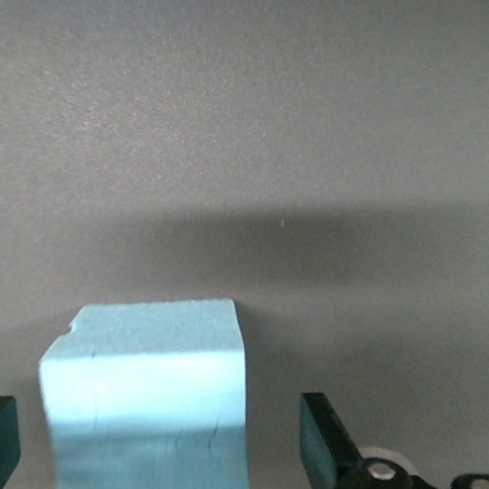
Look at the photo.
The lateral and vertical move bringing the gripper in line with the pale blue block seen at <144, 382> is 2 millimetres to the left and 28 millimetres up.
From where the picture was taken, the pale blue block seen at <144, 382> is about 129 millimetres away.
